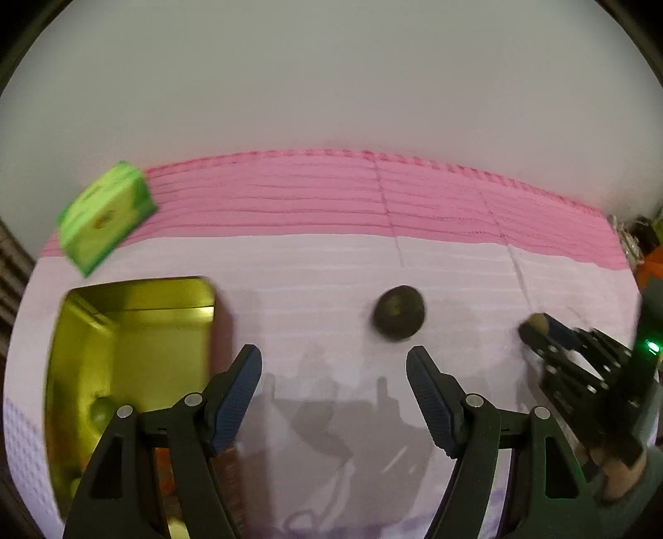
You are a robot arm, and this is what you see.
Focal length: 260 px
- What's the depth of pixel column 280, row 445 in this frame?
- 132 millimeters
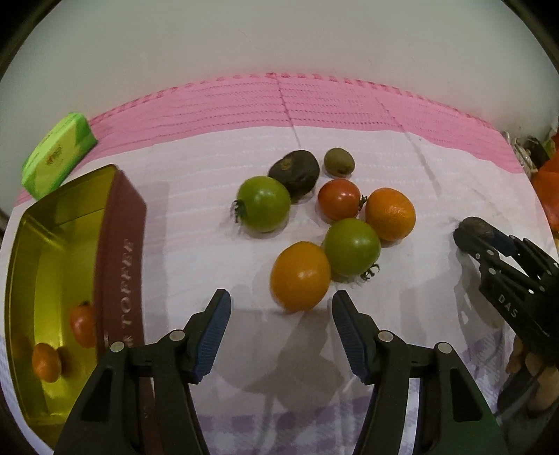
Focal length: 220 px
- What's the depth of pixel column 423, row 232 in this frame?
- 156 millimeters
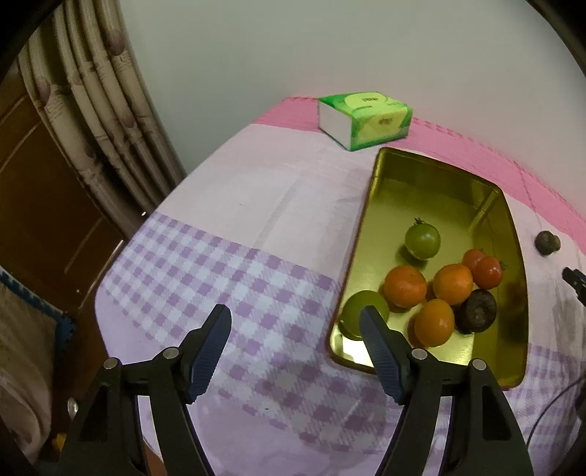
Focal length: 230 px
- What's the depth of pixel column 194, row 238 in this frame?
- 244 millimeters
